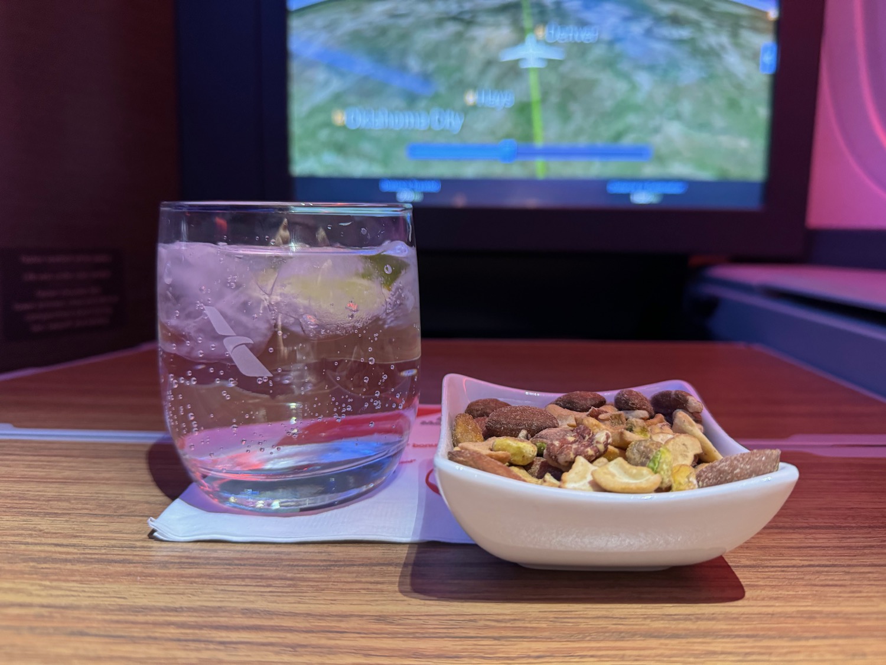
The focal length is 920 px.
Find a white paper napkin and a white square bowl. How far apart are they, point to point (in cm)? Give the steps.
White paper napkin: at (342, 522), depth ≈ 27.8 cm
White square bowl: at (599, 512), depth ≈ 22.9 cm
Offset in the image plane ≈ 7.0 cm
Depth offset = 27.8 - 22.9 = 4.9 cm
Total distance = √(offset in the image plane² + depth offset²) = √(7.0² + 4.9²) = 8.5 cm
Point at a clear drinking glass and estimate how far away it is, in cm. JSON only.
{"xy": [287, 349], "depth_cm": 26.9}
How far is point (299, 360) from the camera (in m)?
0.270
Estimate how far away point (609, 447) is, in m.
0.264
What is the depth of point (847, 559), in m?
0.266
